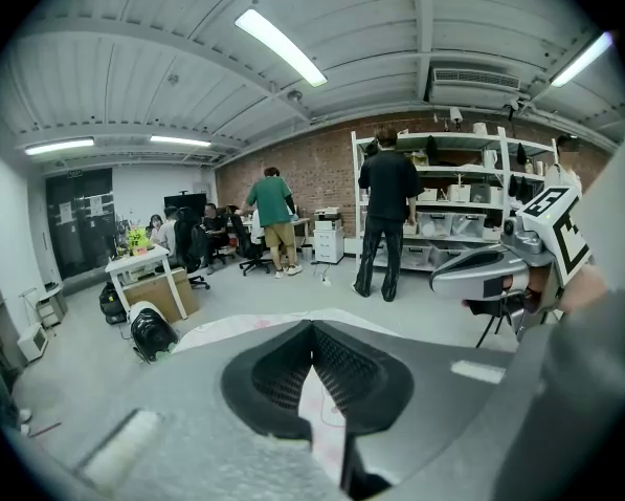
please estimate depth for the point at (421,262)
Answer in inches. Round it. 71 inches
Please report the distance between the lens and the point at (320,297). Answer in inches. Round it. 68 inches
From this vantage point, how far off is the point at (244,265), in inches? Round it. 107 inches
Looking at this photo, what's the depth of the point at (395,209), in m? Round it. 1.29 metres
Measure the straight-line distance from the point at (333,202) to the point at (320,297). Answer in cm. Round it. 175 centimetres
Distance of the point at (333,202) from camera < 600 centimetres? Yes
